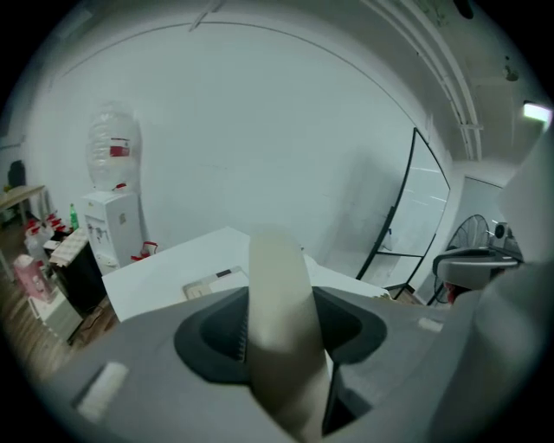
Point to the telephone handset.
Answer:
[279, 295]

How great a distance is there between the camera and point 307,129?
2.215 ft

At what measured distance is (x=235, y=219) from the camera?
790 mm

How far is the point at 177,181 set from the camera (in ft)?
2.080

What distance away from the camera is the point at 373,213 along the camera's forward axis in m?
0.989

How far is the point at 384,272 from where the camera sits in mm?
1381

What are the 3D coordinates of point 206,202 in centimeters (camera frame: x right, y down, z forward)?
(-43.3, -12.2, 71.8)

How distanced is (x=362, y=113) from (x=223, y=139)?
0.965 meters

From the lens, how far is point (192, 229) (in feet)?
2.481

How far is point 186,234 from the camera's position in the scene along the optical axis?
0.757m

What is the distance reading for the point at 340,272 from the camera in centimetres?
115.8

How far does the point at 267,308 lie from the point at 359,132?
1120 mm

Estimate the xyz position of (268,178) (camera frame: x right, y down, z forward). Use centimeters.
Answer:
(-5.9, -26.3, 74.3)

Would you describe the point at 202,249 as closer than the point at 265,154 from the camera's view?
Yes

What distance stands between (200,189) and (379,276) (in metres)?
2.093

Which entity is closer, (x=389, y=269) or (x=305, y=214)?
(x=305, y=214)

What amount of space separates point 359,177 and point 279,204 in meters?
0.638
